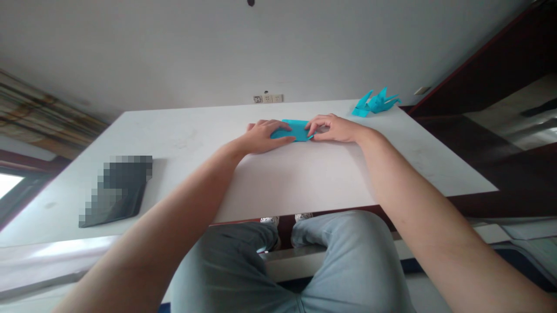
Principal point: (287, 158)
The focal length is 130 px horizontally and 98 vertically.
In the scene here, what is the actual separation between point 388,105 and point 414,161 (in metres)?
0.251

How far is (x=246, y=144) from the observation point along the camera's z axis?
0.266m

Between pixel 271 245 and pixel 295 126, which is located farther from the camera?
pixel 271 245

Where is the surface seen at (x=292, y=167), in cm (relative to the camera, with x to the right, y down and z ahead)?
(1.2, 2.5, 29.7)

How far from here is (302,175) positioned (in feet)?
0.937

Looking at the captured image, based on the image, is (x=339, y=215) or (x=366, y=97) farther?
(x=339, y=215)

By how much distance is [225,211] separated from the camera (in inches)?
9.38

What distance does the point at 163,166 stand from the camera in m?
0.297

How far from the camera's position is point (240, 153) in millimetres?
263

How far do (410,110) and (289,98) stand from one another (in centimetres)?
123.7

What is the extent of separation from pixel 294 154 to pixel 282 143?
45 mm

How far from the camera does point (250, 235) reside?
0.534m

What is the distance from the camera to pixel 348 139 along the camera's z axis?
11.56 inches

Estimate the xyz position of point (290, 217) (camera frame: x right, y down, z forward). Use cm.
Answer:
(2.0, 49.5, 85.4)

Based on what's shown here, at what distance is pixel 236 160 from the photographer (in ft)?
0.858

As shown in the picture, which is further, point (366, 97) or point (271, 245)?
point (271, 245)

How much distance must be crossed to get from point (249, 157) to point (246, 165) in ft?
0.092

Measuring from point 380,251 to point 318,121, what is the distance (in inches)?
17.48

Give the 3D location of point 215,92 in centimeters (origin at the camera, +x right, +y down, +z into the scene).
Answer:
(-58.6, -70.8, 109.6)

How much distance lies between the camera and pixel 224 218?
231mm

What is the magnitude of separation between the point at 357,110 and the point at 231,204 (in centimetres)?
46.6

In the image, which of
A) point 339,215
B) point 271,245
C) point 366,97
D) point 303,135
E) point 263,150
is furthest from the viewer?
point 271,245

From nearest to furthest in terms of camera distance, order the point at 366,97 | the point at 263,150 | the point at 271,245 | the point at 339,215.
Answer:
1. the point at 263,150
2. the point at 366,97
3. the point at 339,215
4. the point at 271,245
